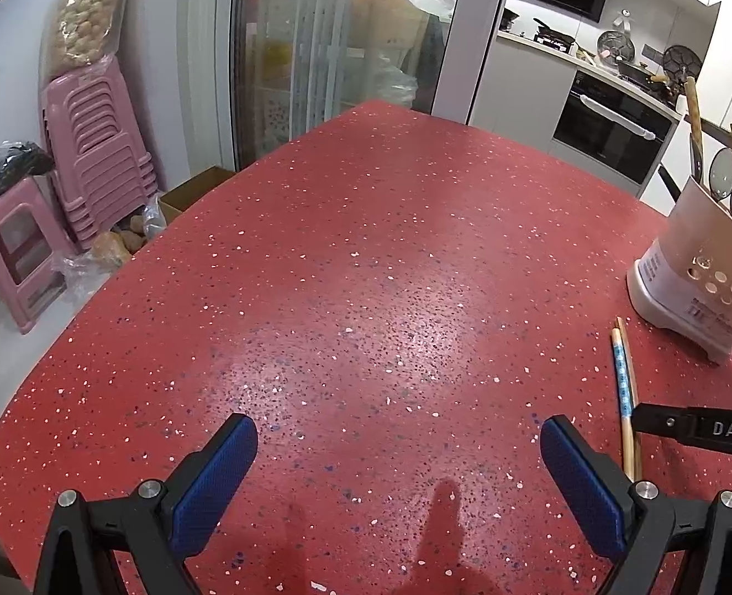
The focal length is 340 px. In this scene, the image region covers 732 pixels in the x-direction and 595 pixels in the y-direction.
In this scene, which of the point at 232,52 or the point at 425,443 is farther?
the point at 232,52

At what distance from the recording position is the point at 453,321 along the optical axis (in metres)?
0.212

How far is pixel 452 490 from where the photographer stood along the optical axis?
140mm

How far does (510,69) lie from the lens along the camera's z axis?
1426 millimetres

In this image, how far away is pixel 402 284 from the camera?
0.757ft

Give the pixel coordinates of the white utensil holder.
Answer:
(709, 277)

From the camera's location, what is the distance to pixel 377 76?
642mm

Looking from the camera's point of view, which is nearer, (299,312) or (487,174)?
(299,312)

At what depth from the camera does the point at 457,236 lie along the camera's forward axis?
0.904ft

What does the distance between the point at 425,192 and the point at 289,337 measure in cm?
20.6

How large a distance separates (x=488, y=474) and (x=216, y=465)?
12.9cm

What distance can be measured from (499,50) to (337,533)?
205.5 centimetres

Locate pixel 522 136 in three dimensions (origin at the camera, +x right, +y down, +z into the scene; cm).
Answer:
(86.3, -92.9, 163.6)

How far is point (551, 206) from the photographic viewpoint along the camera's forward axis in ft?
1.125

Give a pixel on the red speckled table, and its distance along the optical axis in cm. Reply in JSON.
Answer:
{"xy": [372, 250], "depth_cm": 25.3}

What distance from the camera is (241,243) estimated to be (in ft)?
0.814

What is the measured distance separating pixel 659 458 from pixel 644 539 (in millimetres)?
183

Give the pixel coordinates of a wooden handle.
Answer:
[693,106]

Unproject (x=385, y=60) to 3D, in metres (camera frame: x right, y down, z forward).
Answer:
(0.030, -0.522, 0.619)

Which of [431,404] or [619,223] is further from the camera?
[619,223]
